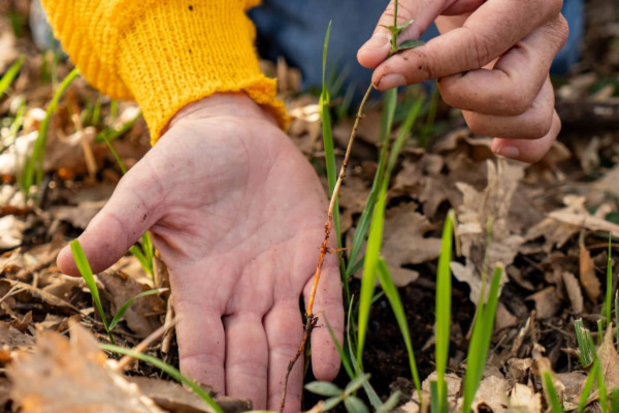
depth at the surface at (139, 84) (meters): 0.432
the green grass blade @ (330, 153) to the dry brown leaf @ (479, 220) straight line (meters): 0.107
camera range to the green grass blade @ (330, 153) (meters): 0.355
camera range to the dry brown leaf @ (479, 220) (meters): 0.419
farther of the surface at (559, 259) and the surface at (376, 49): surface at (559, 259)
